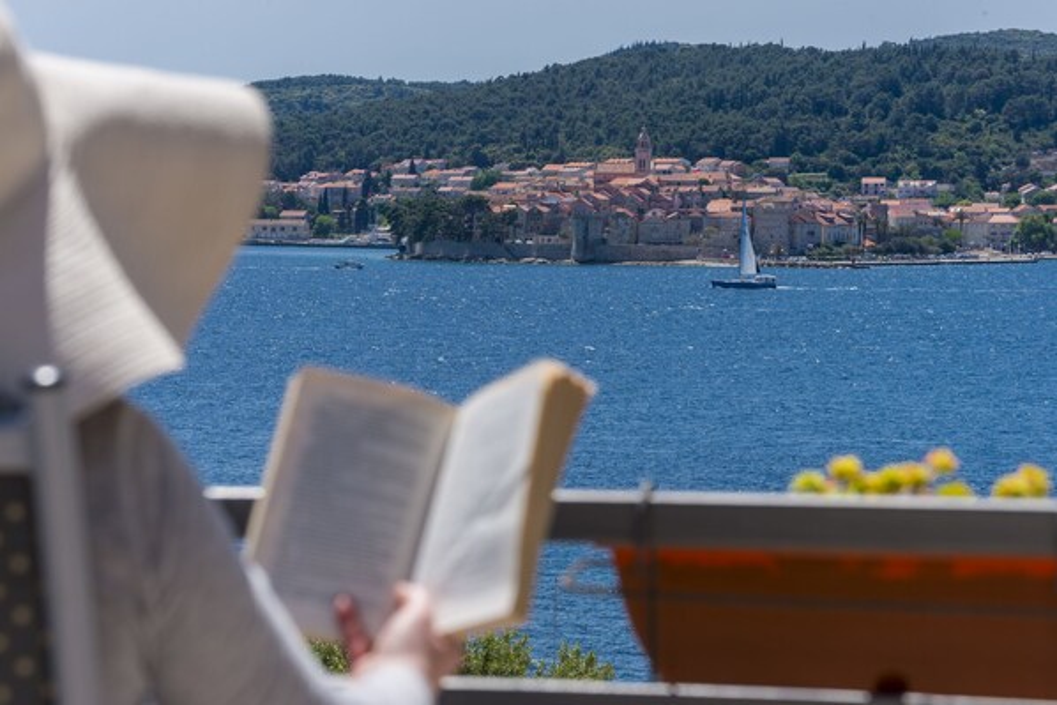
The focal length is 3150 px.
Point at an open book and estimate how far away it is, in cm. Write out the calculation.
Position in the image: (414, 495)
Edges: (248, 545), (566, 449)
Size in the image = √((566 - 248)² + (545 - 449)²) = 332 px
Actual size ≈ 22.1 cm
Depth = focal length × actual size / size in the image = 3150 × 22.1 / 332 = 209.7 cm
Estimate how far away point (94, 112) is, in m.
2.084
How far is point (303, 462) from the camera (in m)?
2.096
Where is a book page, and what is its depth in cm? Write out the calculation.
Position in the image: (495, 499)
Edges: (453, 629), (534, 364)
Size in the image = √((534 - 453)² + (629 - 364)²) = 277 px
Actual size ≈ 18.4 cm
Depth = focal length × actual size / size in the image = 3150 × 18.4 / 277 = 209.2 cm
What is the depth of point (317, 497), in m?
2.095
